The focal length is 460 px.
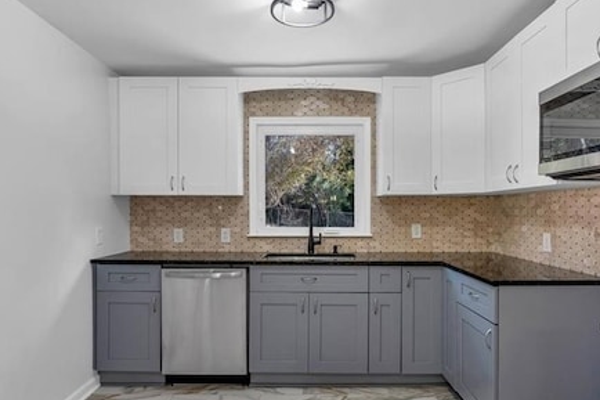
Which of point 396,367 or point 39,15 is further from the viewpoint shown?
point 396,367

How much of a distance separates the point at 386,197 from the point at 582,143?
6.58 feet

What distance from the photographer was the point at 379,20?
2605 millimetres

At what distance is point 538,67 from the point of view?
91.7 inches

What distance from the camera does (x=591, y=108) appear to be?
1.77 meters

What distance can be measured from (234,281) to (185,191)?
0.82 metres

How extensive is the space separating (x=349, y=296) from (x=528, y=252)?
128 cm

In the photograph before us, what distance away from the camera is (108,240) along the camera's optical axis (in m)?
3.50

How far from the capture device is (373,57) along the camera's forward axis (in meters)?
3.20

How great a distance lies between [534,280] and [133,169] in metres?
2.81

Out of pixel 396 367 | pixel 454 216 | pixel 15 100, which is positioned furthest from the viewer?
pixel 454 216

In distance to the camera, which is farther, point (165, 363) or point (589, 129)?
point (165, 363)

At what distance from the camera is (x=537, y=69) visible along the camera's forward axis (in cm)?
234

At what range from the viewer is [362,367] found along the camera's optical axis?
317 cm

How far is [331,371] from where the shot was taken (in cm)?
318

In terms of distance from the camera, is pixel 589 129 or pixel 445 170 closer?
pixel 589 129

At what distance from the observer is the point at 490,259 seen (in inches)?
126

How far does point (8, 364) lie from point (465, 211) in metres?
3.21

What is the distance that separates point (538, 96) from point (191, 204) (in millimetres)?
2638

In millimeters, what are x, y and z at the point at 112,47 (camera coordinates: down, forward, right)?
(-994, 3109, -1223)

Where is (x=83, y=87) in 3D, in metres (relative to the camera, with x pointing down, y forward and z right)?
(-0.74, 3.14, -1.43)

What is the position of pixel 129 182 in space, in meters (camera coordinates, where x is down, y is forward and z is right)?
(-0.13, 3.54, -1.28)

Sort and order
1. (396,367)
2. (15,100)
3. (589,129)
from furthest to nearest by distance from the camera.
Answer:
(396,367) → (15,100) → (589,129)
